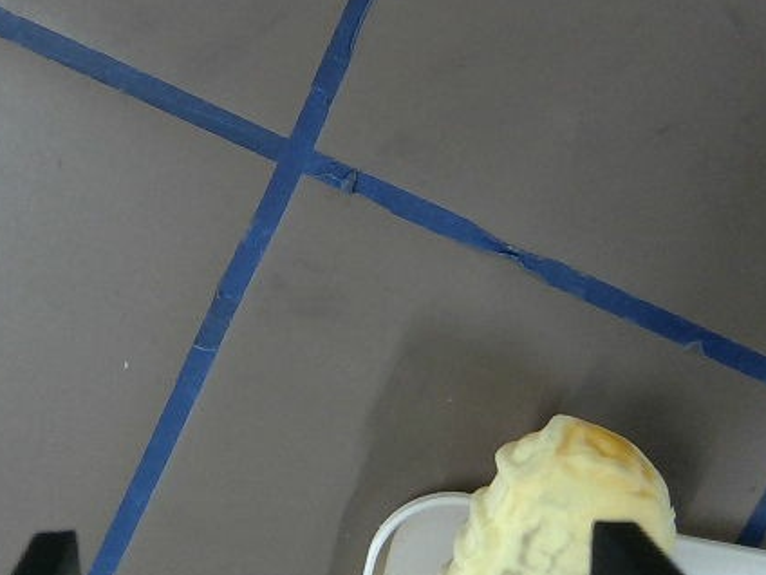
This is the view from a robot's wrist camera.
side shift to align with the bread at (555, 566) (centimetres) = right by 9
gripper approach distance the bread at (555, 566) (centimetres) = 12
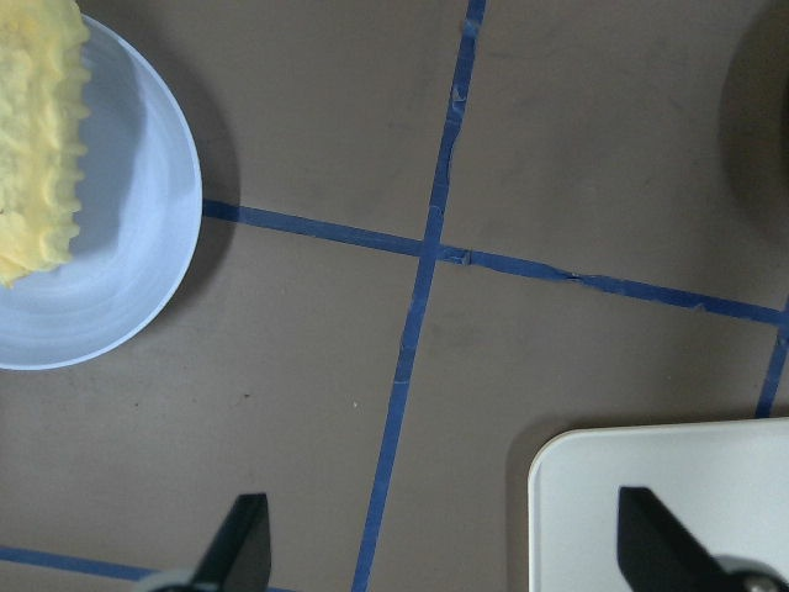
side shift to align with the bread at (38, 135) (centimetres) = left by 19
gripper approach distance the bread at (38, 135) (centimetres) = 13
